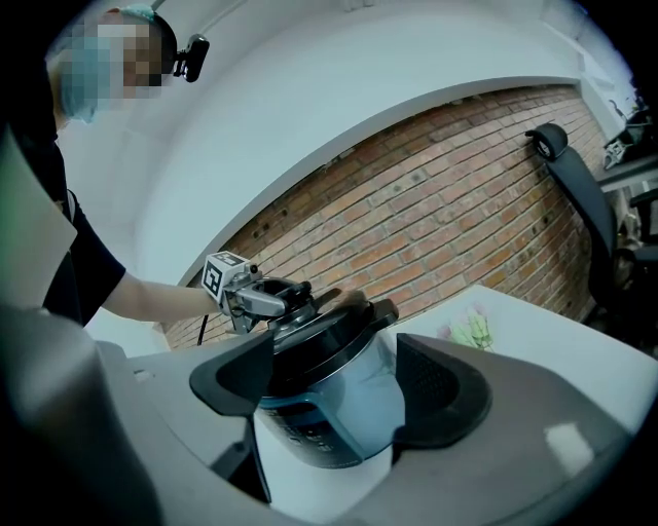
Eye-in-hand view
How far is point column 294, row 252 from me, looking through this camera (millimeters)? 656 mm.
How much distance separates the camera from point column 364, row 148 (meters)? Its depth is about 0.542 m.
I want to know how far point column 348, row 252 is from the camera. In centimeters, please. I'd say 58.3 cm.
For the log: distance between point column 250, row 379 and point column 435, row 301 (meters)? It comes to 0.604 m.
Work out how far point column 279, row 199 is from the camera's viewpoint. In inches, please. It's about 26.4 in away.
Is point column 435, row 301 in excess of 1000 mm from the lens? no
